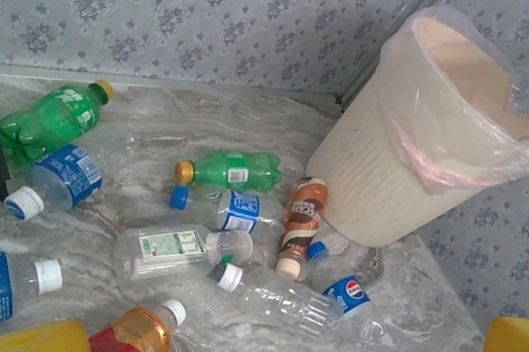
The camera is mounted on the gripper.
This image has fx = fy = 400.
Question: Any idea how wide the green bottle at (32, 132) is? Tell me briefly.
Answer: Close to 59 mm.

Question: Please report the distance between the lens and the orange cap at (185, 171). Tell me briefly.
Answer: I'd say 530 mm.

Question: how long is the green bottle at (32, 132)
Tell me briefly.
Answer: About 158 mm.

